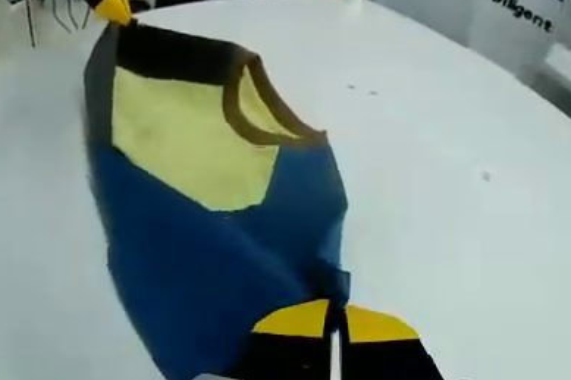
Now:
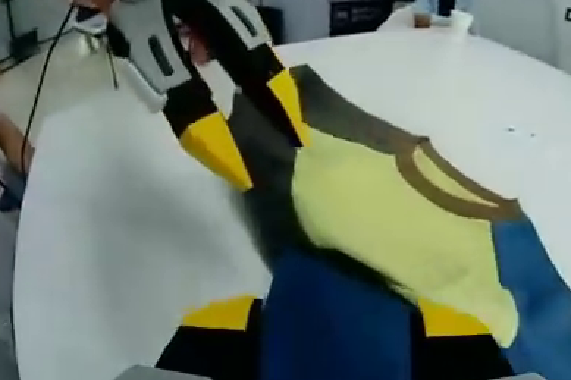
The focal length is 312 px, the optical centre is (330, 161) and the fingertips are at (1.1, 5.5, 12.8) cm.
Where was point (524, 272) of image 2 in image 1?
[301, 194]
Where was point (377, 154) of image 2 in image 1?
[207, 88]
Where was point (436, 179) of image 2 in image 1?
[250, 112]
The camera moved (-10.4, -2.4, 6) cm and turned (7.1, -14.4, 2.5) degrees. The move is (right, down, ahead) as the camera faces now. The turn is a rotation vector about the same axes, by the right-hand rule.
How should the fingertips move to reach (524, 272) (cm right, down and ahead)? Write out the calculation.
Same point in image 1: (301, 194)
Lens distortion: too large to triangulate
Depth ≈ 19.0 cm
Right of the camera ≈ 14.6 cm
Down from the camera ≈ 8.3 cm
From the fingertips = (right, down, depth) − fingertips = (14.6, 8.3, 19.0) − (1.1, 5.5, 12.8) = (13.5, 2.8, 6.2) cm
Between the fingers? no
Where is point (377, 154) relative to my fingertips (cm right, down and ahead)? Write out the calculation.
Same point in image 1: (207, 88)
Lens distortion: too large to triangulate
Depth ≈ 30.5 cm
Right of the camera = (x − centre x) × depth ÷ focal length = (377 − 330) × 30.5 ÷ 312 = 4.6 cm
Down from the camera = (y − centre y) × depth ÷ focal length = (154 − 161) × 30.5 ÷ 312 = -0.7 cm
From the fingertips = (right, down, depth) − fingertips = (4.6, -0.7, 30.5) − (1.1, 5.5, 12.8) = (3.5, -6.2, 17.7) cm
Between the fingers? no
